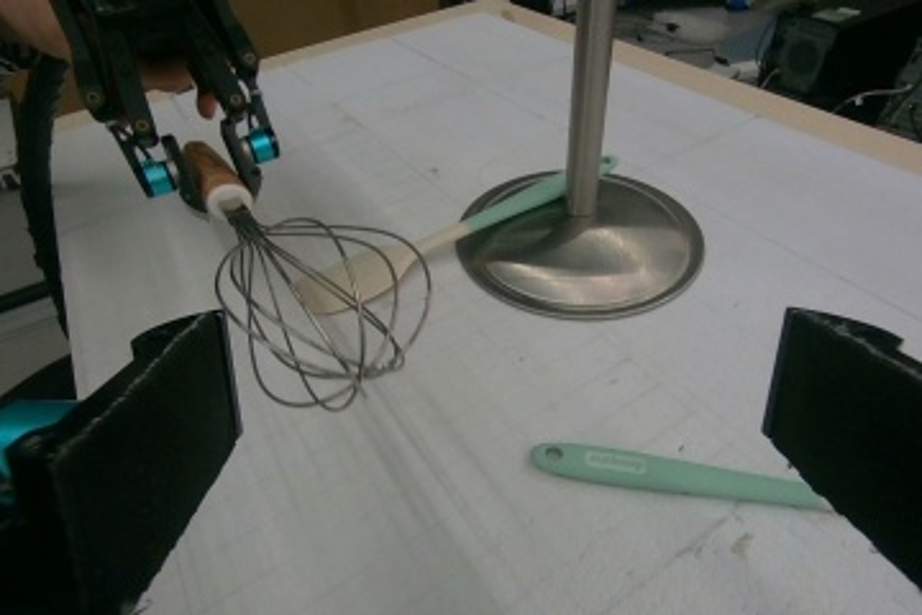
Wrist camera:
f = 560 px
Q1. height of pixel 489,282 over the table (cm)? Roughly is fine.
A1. 0 cm.

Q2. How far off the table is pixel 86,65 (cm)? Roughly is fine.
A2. 13 cm.

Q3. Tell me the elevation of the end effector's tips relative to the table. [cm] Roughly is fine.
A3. 13 cm.

